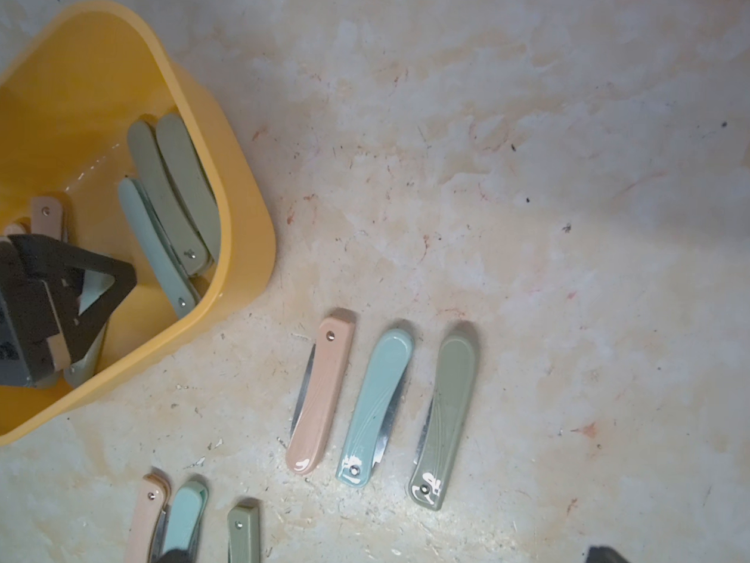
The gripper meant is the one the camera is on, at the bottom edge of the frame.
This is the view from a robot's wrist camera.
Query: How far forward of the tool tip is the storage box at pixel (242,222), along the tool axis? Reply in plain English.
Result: 142 mm forward.
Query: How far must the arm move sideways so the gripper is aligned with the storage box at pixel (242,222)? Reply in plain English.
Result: It comes to 78 mm to the left.
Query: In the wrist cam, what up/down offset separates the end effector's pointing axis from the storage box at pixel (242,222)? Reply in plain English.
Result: Estimate: 41 mm up.
